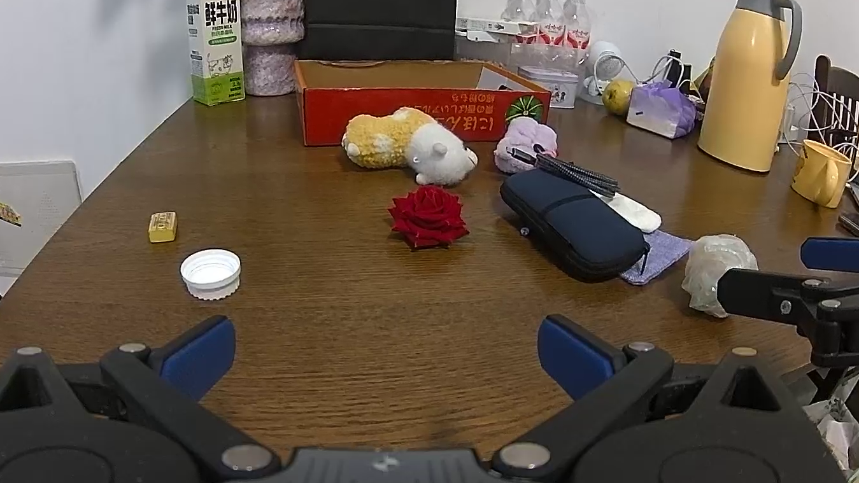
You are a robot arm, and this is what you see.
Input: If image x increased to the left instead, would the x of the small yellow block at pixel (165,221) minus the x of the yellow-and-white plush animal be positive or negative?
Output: positive
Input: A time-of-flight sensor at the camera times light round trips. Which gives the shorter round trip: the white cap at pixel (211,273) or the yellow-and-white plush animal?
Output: the white cap
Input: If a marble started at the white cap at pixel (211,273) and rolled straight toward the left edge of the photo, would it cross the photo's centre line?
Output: no
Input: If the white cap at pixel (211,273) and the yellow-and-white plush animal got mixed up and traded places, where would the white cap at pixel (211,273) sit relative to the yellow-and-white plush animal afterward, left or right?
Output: right
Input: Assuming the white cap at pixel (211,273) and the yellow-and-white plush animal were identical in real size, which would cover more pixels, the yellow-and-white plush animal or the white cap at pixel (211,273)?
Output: the white cap
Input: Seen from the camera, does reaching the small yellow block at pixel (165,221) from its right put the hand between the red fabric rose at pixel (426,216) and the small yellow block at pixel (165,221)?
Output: yes
